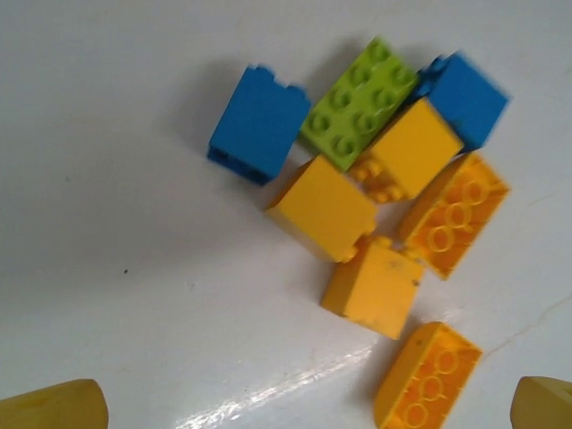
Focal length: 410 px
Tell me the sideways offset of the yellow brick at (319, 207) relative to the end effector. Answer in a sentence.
Measured left/right from the fingertips, the yellow brick at (319, 207) sits 0.6 cm right.

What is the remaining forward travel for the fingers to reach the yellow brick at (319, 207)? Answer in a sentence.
Only counting the approach direction, the yellow brick at (319, 207) is forward of the fingertip plane by 10.2 cm.

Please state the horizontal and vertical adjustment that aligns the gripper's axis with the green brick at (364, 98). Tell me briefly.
Move 2.8 cm right and 5.2 cm up.

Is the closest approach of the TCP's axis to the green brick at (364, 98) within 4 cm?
No.

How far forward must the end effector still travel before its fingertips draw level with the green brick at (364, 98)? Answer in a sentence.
For the fingertips to be even with the green brick at (364, 98), the arm must advance 14.1 cm.

